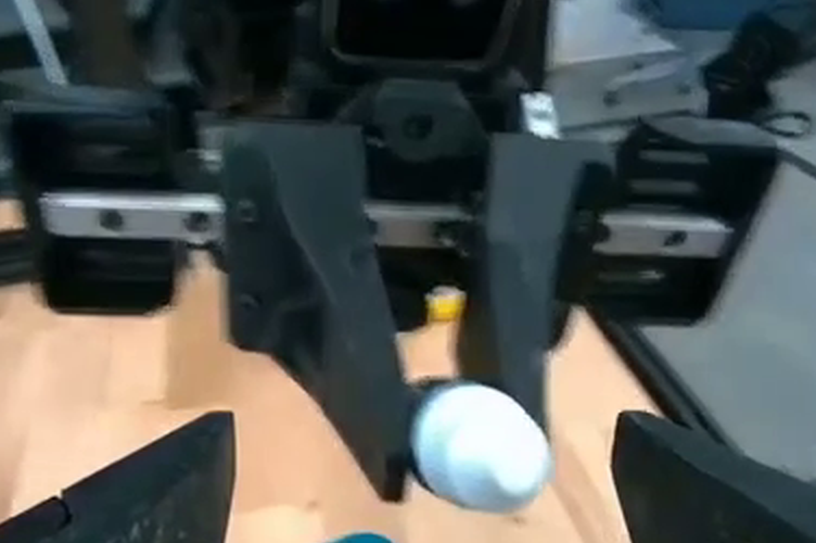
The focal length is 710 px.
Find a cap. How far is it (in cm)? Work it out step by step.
Pixel: (482, 450)
Endpoints: (412, 425), (550, 471)
Apparent size = √((550 - 412)² + (471 - 425)²) = 145 px
True size ≈ 2.2 cm
Distance = focal length × true size / apparent size = 710 × 2.2 / 145 = 10.8 cm
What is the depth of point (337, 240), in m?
0.140
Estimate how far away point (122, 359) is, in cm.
54.7
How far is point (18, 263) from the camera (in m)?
0.646
